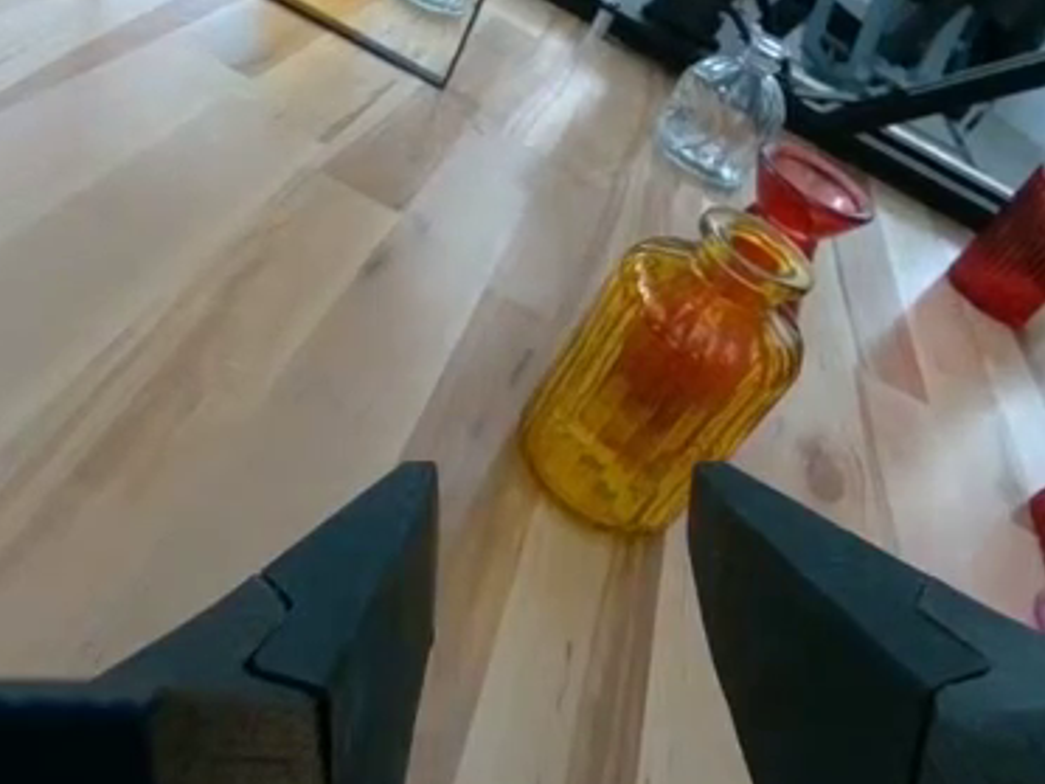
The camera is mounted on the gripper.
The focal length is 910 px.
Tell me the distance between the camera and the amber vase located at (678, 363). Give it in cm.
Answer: About 24.9 cm.
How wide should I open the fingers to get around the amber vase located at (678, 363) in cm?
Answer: About 5.7 cm.
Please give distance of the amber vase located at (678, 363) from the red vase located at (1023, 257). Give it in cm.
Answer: About 42.0 cm.
